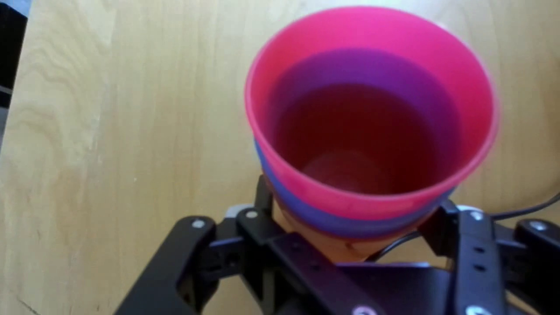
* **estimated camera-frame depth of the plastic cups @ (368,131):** 163 mm
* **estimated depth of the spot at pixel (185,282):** 87 mm
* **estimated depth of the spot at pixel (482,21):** 218 mm
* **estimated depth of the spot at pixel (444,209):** 129 mm
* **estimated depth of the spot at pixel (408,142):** 150 mm
